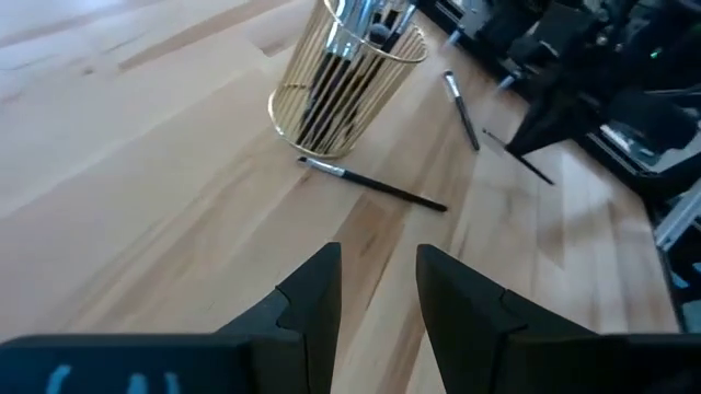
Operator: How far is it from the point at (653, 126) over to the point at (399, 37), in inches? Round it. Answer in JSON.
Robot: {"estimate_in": 8}
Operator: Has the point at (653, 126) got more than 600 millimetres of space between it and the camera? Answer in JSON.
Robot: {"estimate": false}
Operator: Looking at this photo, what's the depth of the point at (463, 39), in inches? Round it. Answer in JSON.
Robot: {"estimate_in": 21}
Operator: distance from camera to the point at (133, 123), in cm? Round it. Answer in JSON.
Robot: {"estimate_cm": 22}
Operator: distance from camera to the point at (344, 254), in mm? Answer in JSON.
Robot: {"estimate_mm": 244}
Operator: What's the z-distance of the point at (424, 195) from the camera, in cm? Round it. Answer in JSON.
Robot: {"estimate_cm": 32}
